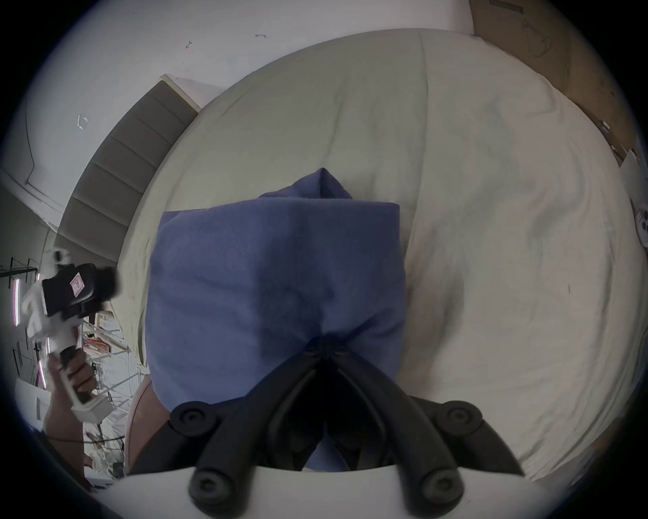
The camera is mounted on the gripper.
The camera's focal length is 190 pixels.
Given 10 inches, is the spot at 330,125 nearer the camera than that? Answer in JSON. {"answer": true}
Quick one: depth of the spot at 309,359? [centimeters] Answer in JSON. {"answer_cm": 8.1}
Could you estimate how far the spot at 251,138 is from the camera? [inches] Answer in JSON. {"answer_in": 9.0}
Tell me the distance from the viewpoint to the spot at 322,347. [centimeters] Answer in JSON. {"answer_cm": 9.0}
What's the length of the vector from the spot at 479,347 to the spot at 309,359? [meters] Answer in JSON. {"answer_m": 0.093}
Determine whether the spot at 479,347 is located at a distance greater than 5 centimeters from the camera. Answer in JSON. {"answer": true}
